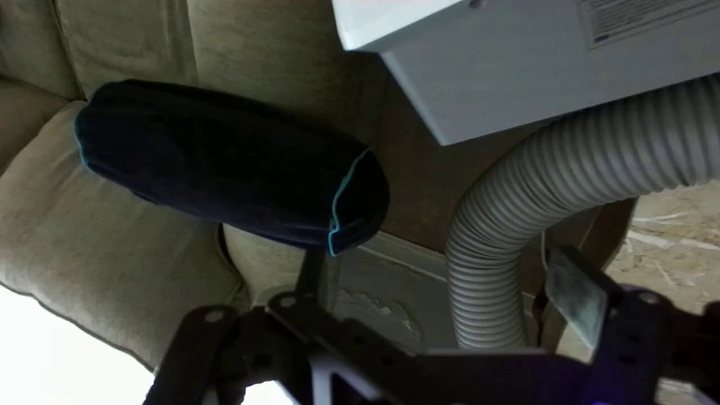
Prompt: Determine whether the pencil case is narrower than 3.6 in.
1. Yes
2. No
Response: 2.

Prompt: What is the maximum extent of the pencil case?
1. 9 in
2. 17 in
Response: 2.

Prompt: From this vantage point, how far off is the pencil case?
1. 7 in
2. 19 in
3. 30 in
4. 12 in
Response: 2.

